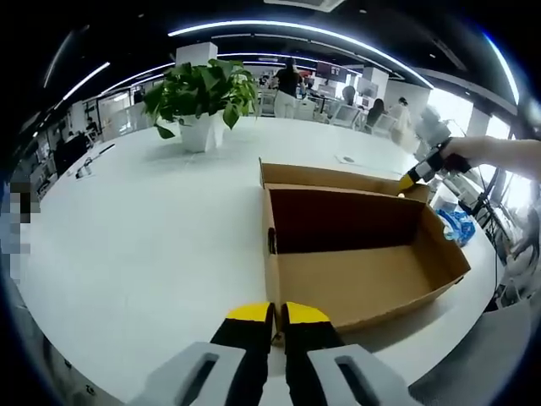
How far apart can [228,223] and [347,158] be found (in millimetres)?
477

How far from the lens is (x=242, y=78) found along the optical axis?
0.413 meters

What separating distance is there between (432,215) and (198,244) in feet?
1.294

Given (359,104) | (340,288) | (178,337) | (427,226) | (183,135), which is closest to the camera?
(178,337)

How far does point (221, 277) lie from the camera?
0.213m

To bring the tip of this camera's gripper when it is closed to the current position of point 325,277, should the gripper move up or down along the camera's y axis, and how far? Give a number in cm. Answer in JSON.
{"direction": "down", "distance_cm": 2.6}

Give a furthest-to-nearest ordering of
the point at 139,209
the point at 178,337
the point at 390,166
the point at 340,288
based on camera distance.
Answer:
the point at 390,166
the point at 139,209
the point at 340,288
the point at 178,337

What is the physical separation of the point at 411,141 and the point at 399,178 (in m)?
3.969

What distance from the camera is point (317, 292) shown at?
20.7 centimetres

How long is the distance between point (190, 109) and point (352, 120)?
8.618 feet

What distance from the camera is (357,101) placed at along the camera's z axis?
2.739 m

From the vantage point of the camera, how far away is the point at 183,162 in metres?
0.431

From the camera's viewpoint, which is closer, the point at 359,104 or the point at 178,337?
the point at 178,337

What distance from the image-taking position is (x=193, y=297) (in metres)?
0.187

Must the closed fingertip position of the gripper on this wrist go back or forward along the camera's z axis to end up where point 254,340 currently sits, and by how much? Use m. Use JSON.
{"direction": "back", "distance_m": 0.059}

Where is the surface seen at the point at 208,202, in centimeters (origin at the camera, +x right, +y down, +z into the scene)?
(-13.4, -3.4, 31.8)

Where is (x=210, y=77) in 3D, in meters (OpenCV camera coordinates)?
(-0.159, -0.331, 0.289)

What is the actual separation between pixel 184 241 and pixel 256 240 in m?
0.113

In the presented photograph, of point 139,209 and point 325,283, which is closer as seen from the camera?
point 325,283

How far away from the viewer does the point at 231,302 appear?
7.52 inches

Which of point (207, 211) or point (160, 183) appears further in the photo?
point (160, 183)

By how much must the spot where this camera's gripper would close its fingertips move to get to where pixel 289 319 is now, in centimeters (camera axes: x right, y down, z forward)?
(0.8, 0.1, -4.1)

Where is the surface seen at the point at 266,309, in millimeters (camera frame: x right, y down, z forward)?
(-7, 51, 93)

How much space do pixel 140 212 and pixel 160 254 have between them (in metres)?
0.130

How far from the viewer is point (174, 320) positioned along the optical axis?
0.522ft

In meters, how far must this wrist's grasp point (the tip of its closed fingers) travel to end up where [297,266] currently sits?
0.113

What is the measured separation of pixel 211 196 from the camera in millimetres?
331
